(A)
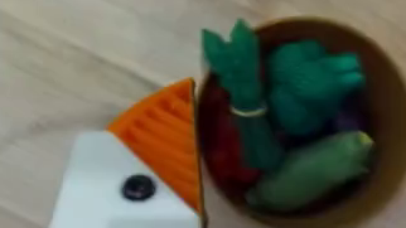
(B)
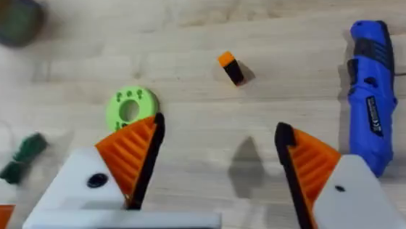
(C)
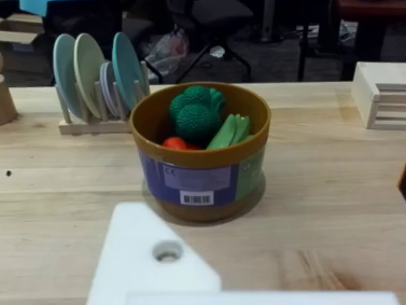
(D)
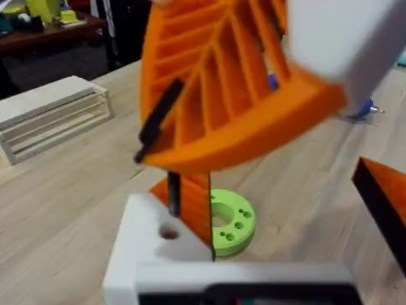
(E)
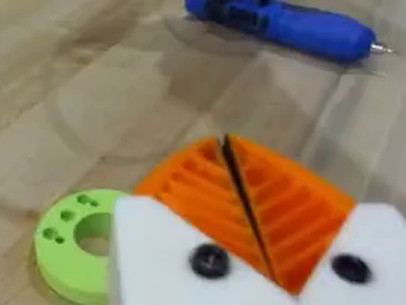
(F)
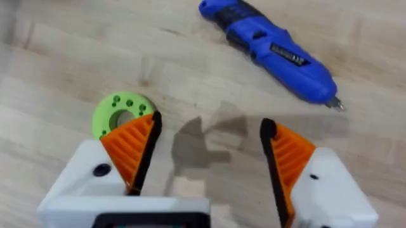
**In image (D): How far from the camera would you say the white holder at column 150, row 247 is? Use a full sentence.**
The distance from the camera to the white holder at column 150, row 247 comes out to 100 mm.

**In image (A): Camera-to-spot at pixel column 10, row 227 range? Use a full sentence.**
Measured from the camera, the spot at pixel column 10, row 227 is 363 mm away.

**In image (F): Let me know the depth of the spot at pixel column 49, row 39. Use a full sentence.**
In camera coordinates, the spot at pixel column 49, row 39 has a depth of 351 mm.

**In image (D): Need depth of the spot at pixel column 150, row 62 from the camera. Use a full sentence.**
From the lens, the spot at pixel column 150, row 62 is about 132 mm away.

